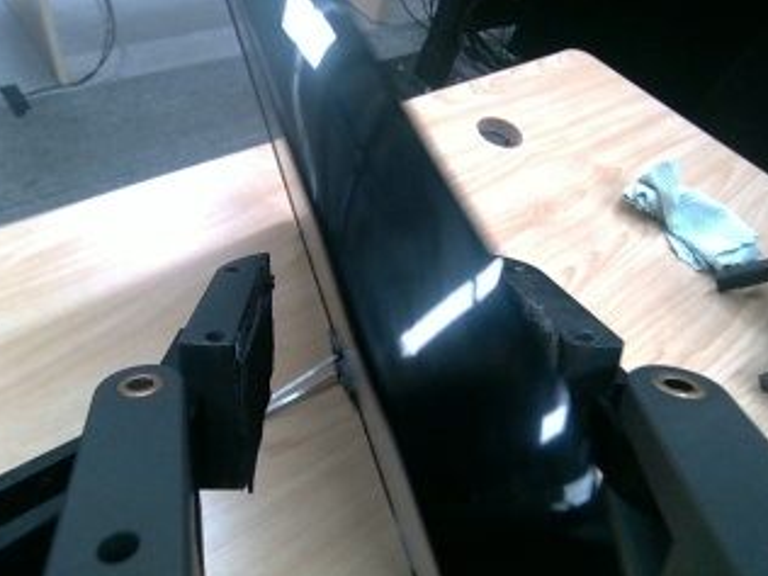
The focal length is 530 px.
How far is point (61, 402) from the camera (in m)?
0.317
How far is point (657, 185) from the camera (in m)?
0.484
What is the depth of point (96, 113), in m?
1.449
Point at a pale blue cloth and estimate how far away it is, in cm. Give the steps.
Location: (713, 239)
Edge pixels: (644, 172), (735, 263)
Apparent size = √((735 - 644)² + (263 - 172)²) = 129 px
Actual size ≈ 11.1 cm
Depth = focal length × actual size / apparent size = 530 × 11.1 / 129 = 45.6 cm
